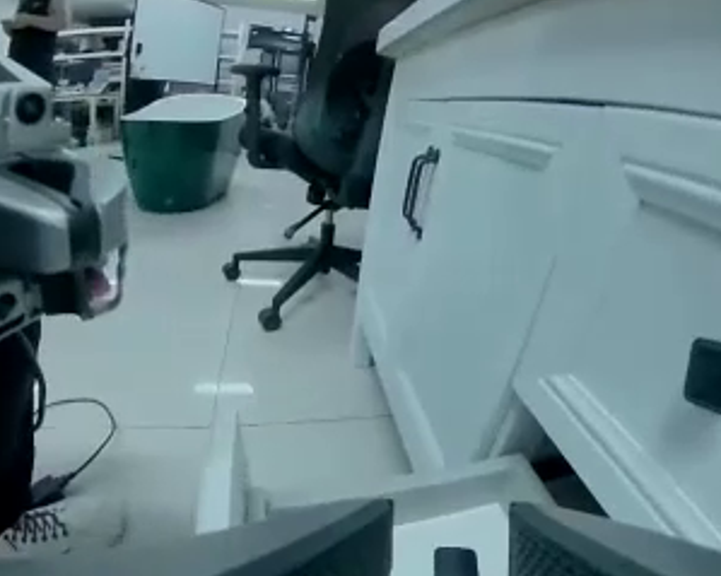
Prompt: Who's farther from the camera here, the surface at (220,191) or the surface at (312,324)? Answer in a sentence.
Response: Between the surface at (220,191) and the surface at (312,324), the one lying at greater depth is the surface at (220,191).

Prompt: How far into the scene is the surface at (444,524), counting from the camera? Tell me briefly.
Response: The surface at (444,524) sits 27.9 centimetres from the camera.

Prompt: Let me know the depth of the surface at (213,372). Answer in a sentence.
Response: The surface at (213,372) lies at roughly 92.2 centimetres from the camera.

